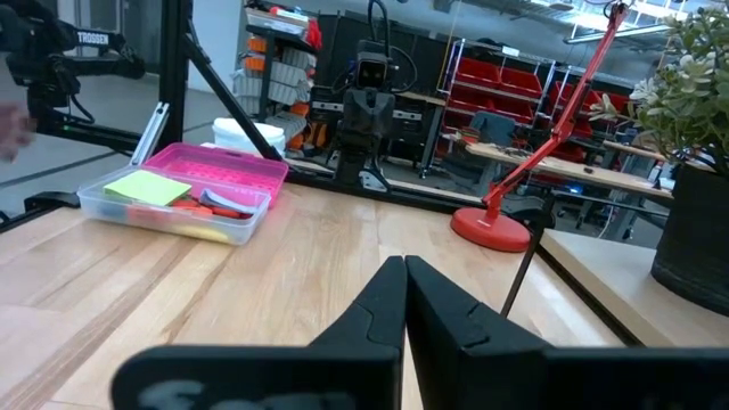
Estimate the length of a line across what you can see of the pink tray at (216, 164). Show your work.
Real size ≈ 21.9 cm
Edges: (162, 149), (281, 185)
Apparent size = √((281 - 162)² + (185 - 149)²) = 124 px
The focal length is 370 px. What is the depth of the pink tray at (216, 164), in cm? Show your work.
Distance = focal length · real size / apparent size = 370 · 21.9 / 124 = 65.3 cm
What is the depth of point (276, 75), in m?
2.58
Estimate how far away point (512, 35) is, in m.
4.48
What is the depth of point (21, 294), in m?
0.32
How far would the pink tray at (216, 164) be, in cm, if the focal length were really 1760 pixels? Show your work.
Distance = focal length · real size / apparent size = 1760 · 21.9 / 124 = 310.8 cm
